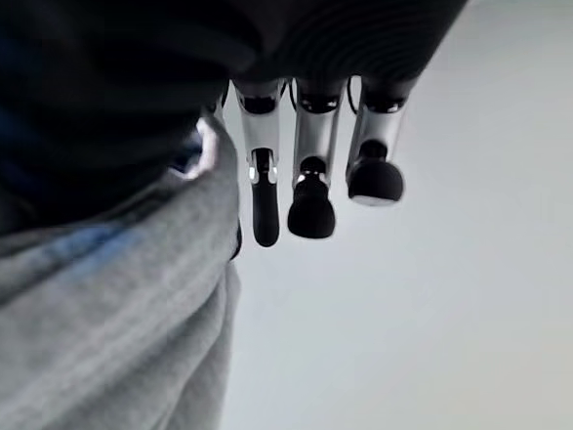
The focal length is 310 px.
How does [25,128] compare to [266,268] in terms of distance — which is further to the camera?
[266,268]

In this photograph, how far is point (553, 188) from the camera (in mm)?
474

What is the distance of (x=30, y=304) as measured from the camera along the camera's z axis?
0.206 feet

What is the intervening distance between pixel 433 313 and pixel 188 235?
19.63 inches

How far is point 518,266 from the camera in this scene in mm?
471

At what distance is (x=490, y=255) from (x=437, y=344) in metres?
0.159

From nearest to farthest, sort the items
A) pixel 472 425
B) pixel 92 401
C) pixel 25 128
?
pixel 25 128, pixel 92 401, pixel 472 425

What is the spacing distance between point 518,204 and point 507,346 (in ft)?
0.699

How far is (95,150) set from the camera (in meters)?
0.059

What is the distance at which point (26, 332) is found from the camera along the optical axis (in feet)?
0.200

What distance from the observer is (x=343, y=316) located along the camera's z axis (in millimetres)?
519

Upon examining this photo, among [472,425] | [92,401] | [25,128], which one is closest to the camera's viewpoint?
[25,128]

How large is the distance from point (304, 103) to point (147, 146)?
0.082 m

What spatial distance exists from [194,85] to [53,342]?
6.2 centimetres

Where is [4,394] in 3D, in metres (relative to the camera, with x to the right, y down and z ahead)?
(-0.056, 0.035, 0.057)

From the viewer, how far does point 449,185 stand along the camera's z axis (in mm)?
510

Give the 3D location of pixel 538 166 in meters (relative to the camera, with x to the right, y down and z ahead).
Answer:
(0.382, -0.073, 0.483)

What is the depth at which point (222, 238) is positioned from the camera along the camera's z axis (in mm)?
105

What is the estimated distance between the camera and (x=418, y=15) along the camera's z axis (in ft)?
0.212

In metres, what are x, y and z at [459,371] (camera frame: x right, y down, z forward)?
(0.263, 0.240, 0.472)

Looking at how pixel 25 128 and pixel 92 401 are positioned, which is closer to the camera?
pixel 25 128

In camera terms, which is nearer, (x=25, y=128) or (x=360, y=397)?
(x=25, y=128)

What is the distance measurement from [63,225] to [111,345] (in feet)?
0.105
